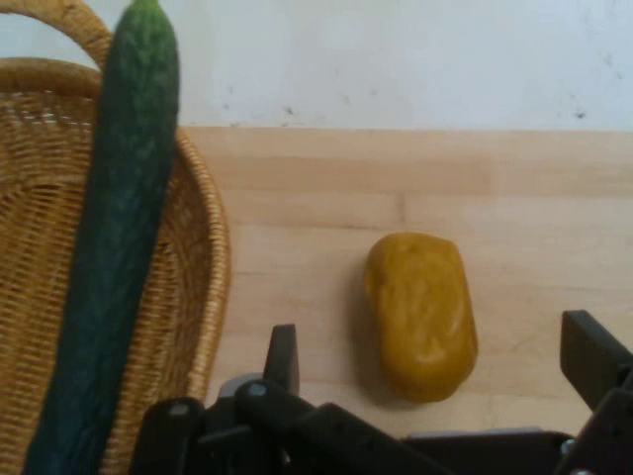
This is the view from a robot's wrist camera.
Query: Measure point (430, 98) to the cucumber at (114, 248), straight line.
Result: 9.5 inches
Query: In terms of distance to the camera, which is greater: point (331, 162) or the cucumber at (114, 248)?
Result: Point (331, 162)
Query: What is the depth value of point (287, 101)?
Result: 16.8 inches
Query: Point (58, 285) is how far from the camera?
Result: 14.5 inches
